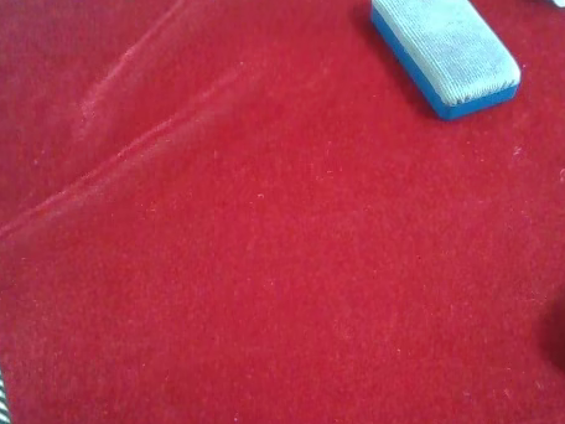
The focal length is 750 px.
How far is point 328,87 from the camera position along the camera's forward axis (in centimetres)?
48.7

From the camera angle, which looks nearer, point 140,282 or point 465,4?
point 140,282

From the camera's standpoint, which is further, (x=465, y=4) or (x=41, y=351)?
(x=465, y=4)

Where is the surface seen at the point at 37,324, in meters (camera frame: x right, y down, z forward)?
(-0.126, 0.058, 0.393)

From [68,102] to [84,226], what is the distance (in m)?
0.10

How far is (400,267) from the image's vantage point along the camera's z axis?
0.41 metres

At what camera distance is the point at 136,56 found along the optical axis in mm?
505

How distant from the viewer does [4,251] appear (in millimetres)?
419

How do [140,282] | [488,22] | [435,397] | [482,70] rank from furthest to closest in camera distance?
1. [488,22]
2. [482,70]
3. [140,282]
4. [435,397]

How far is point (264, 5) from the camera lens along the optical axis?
1.752 ft

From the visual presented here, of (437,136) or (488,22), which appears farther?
(488,22)

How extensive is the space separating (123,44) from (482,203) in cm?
25.9

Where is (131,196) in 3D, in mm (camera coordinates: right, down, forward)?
(-87, -9, 439)

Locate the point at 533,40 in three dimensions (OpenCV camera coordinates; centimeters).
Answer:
(16.8, -11.5, 50.9)

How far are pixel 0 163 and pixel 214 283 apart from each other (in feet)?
0.51

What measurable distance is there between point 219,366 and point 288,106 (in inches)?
7.06

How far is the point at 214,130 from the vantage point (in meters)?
0.47

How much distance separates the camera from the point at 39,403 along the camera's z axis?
36.8 centimetres

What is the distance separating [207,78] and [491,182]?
191mm

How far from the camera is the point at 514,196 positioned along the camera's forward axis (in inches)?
17.15

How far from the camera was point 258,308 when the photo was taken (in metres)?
0.40

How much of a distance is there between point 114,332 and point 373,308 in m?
0.13

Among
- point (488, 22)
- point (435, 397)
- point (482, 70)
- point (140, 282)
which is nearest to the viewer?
point (435, 397)
